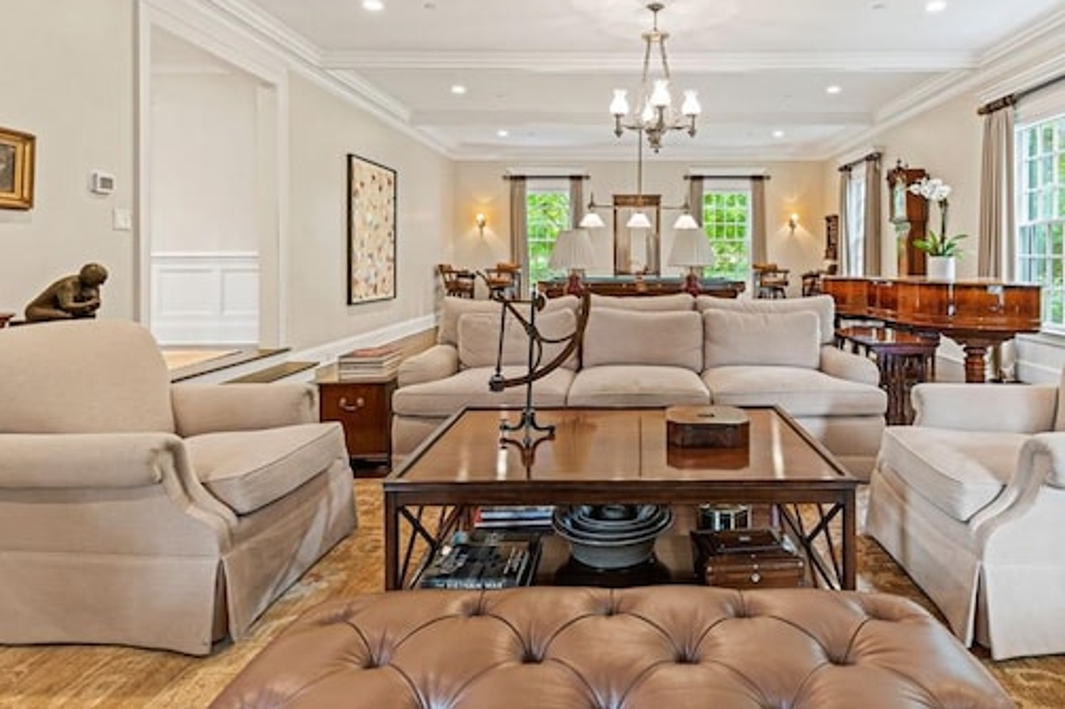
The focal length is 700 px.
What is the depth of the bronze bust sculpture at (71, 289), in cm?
308.0
